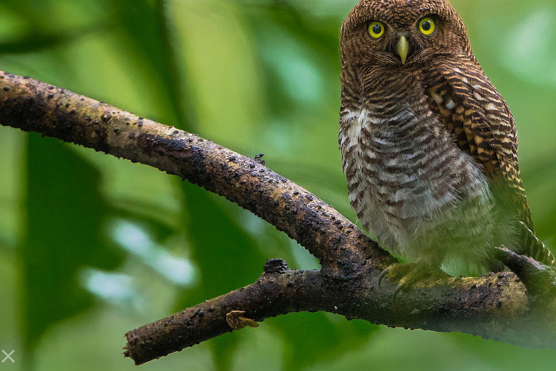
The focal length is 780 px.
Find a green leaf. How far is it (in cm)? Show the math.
Location: (59, 235)
Opposite edges: (31, 350), (65, 145)
Span in the image = sqrt((65 - 31)**2 + (350 - 145)**2) = 208 px
Physical span ~ 14.0 cm
Distance = focal length * physical span / span in the image = 780 * 14.0 / 208 = 52.5 cm
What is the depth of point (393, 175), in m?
0.395
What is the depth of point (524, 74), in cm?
68.0
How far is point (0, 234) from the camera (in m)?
0.624
